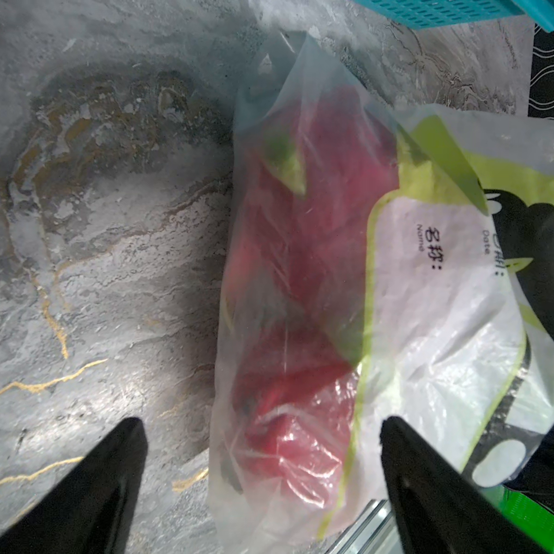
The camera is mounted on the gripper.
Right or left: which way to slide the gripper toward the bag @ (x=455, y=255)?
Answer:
right
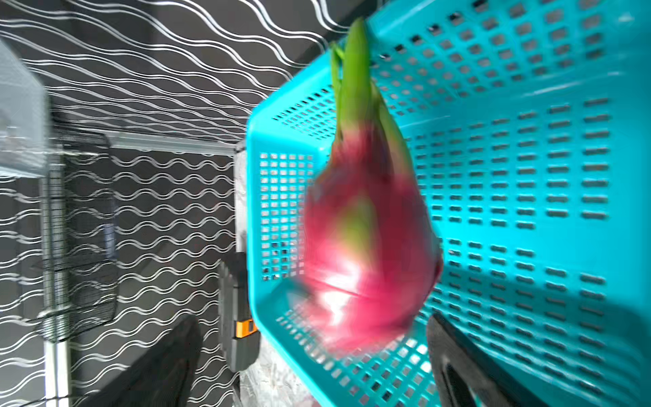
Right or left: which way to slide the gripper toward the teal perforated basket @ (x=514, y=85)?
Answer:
right
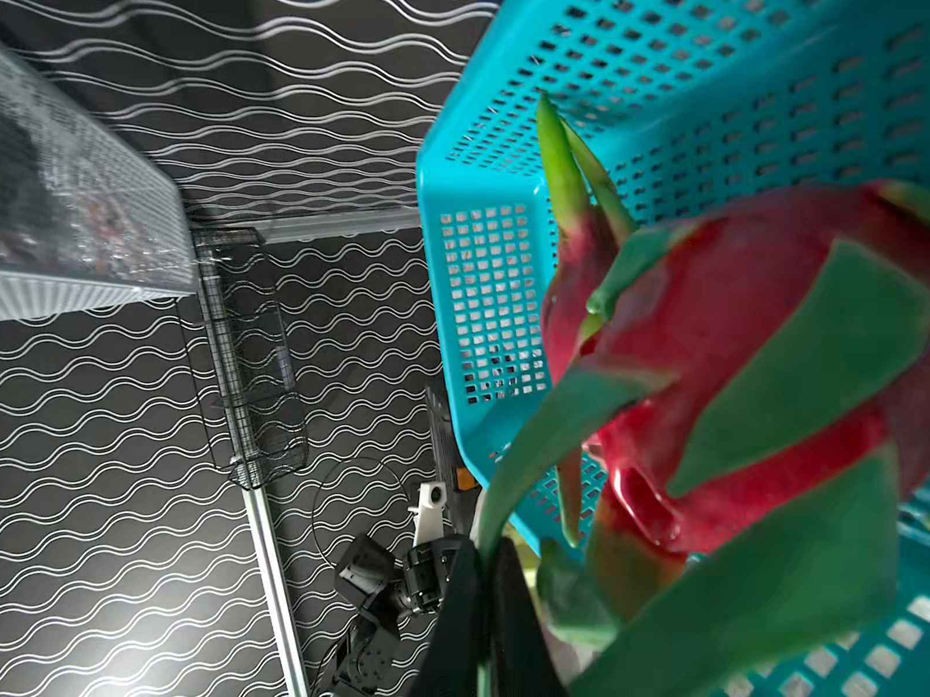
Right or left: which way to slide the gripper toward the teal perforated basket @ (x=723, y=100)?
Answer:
right
